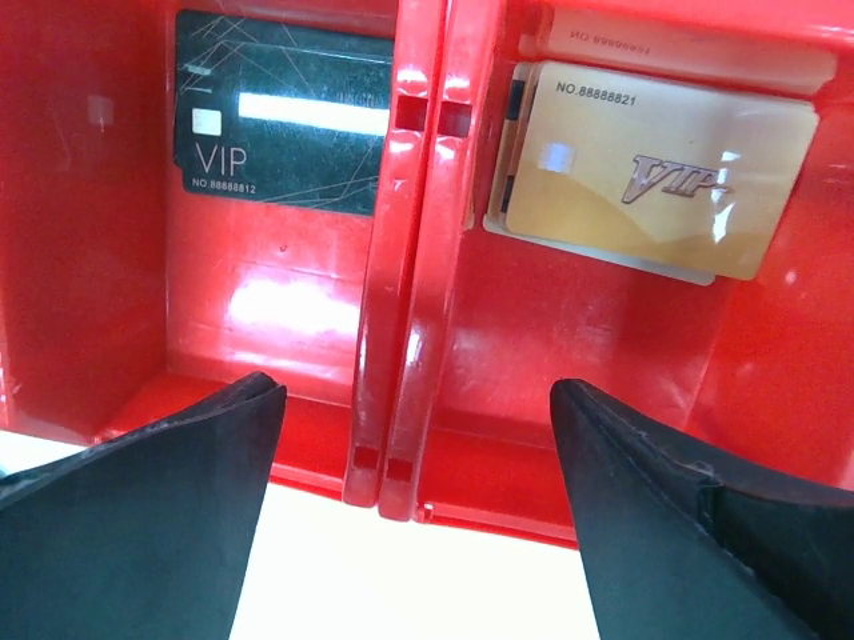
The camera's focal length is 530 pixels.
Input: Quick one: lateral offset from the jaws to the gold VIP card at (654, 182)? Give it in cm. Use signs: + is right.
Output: +7.6
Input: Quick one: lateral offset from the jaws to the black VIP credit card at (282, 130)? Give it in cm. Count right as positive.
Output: -4.8
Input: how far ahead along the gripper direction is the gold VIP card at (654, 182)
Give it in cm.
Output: 5.8
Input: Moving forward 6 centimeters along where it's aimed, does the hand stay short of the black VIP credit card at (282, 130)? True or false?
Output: true
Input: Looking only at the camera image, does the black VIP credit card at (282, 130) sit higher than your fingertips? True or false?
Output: true
